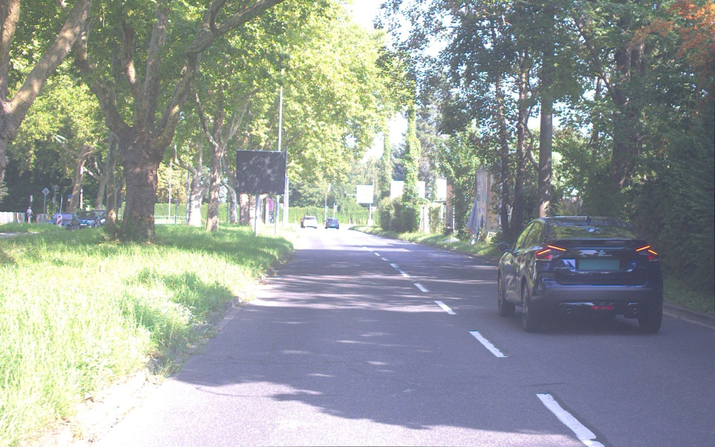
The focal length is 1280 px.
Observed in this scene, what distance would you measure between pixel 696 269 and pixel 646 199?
12.6 feet

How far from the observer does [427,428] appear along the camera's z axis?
959 centimetres

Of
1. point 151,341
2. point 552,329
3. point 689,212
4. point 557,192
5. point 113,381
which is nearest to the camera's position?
point 113,381

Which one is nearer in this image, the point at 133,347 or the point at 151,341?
the point at 133,347

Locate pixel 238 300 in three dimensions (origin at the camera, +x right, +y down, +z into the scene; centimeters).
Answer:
(-185, 129, 2025)

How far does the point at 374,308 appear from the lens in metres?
20.9

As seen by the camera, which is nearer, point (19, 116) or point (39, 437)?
point (39, 437)

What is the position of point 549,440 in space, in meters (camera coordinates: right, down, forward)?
(1.40, 1.59, 9.22)

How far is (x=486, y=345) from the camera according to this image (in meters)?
15.5

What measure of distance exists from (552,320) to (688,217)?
7749 mm

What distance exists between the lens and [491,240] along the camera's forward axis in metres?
52.0

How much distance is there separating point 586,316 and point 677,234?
8.93m

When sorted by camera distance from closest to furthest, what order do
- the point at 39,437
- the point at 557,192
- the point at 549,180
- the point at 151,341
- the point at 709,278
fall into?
the point at 39,437 → the point at 151,341 → the point at 709,278 → the point at 557,192 → the point at 549,180

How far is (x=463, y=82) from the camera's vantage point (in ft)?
157

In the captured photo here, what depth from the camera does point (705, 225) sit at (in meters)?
19.4

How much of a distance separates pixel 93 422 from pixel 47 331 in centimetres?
175

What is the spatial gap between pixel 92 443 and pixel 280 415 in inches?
80.2

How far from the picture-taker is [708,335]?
16.9 meters

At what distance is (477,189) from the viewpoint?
59407 mm

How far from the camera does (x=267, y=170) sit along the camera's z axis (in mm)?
63775

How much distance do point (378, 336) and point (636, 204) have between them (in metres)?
13.6

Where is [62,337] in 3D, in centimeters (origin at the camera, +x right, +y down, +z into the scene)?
(-238, 96, 1039)
